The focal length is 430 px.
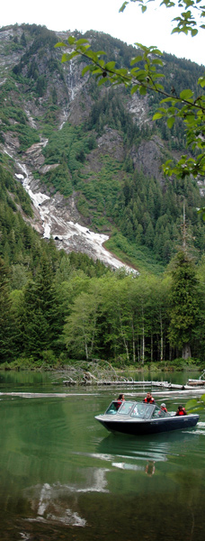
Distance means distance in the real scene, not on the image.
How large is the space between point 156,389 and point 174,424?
15244 mm

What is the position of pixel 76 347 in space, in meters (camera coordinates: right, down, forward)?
(-3.83, 11.49, 63.69)

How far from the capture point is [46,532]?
8.45 metres

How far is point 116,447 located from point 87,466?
3410mm

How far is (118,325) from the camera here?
2640 inches

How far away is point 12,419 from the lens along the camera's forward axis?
73.5ft

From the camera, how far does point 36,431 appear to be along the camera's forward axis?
777 inches

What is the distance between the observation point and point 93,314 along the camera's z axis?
6450 cm

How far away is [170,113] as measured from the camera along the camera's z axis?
511cm

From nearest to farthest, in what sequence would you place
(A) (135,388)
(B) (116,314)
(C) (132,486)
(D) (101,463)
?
(C) (132,486)
(D) (101,463)
(A) (135,388)
(B) (116,314)

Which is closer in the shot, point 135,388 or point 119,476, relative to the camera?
point 119,476

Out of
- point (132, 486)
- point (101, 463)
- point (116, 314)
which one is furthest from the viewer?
point (116, 314)

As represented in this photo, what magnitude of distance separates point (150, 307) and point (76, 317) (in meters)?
12.5

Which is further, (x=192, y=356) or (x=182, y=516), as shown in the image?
(x=192, y=356)

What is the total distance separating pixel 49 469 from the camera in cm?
1348

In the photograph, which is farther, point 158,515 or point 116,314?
point 116,314

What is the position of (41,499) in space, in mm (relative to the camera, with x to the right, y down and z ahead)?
(-1494, 5610, 10492)

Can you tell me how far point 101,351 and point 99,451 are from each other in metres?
51.7

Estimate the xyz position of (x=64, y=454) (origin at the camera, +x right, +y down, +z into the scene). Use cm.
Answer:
(-138, 663, 1536)

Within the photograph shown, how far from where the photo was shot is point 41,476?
12.7 m

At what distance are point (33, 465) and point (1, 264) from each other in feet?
192

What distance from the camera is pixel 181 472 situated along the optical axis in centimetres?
1340

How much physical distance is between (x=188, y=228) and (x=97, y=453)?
49.1m
